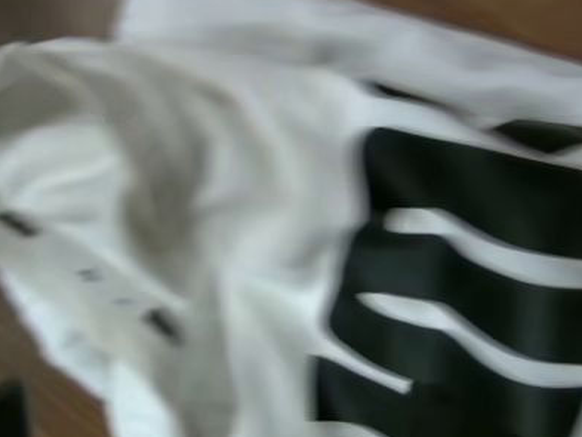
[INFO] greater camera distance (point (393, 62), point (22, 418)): point (393, 62)
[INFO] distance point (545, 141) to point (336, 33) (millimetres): 76
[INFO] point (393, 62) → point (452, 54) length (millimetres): 18
